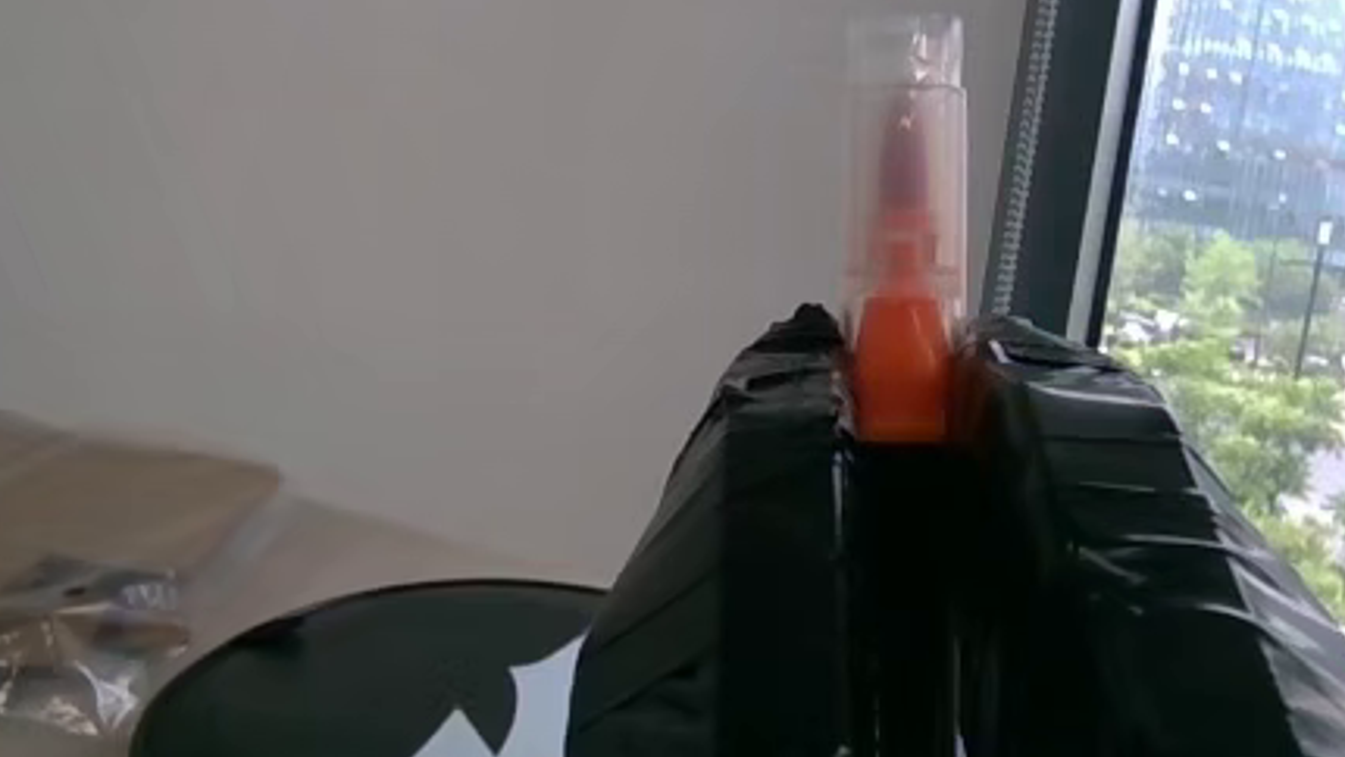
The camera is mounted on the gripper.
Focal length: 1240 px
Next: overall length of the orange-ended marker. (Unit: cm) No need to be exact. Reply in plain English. Roughly 3 cm at its longest.
